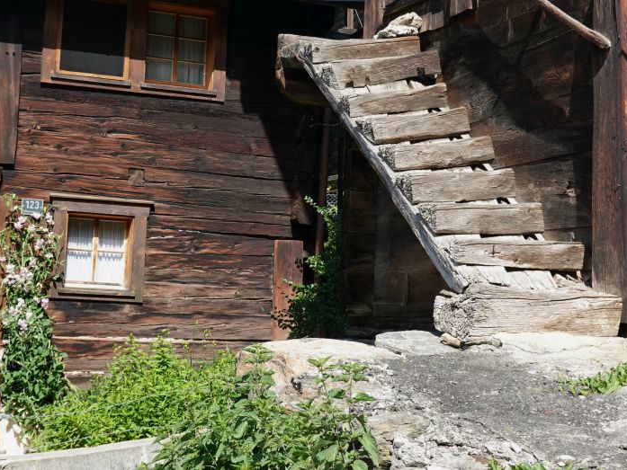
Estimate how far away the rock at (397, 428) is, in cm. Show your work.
Endpoints: (367, 423), (428, 423)
Real span ≈ 26.4 cm
Span in the image = 428 - 367 = 61 px
Focal length ≈ 940 px
Distance = focal length · real span / span in the image = 940 · 26.4 / 61 = 406.8 cm
